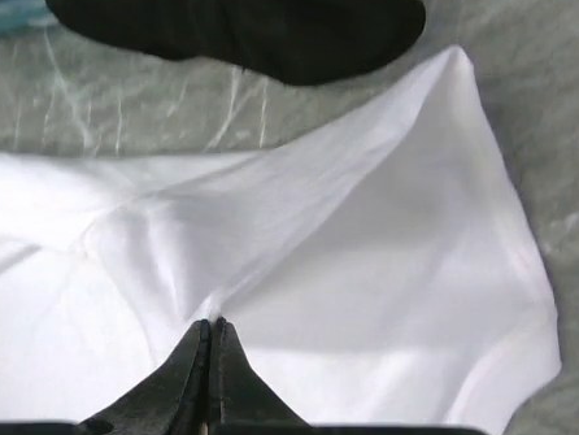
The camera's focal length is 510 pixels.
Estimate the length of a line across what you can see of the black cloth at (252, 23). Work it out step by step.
Real size: about 16.4 cm
Edge pixels: (62, 23), (423, 23)
Apparent size = 423 - 62 = 361 px
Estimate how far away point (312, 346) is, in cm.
29.4
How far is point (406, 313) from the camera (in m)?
0.274
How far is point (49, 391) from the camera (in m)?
0.373
